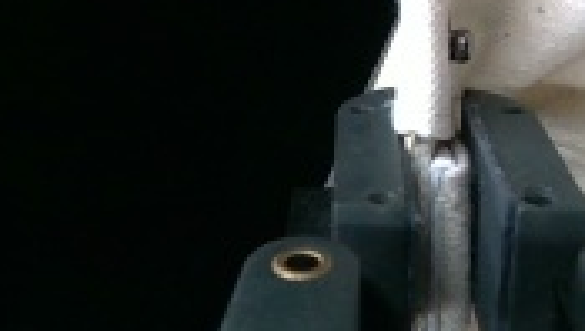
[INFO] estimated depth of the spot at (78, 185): 106 cm
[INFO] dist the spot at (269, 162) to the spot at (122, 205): 22 cm
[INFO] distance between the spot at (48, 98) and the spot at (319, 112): 39 cm
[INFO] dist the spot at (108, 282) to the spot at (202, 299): 15 cm
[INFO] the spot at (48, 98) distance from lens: 100 cm
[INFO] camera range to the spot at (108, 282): 112 cm
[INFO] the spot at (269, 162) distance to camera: 113 cm
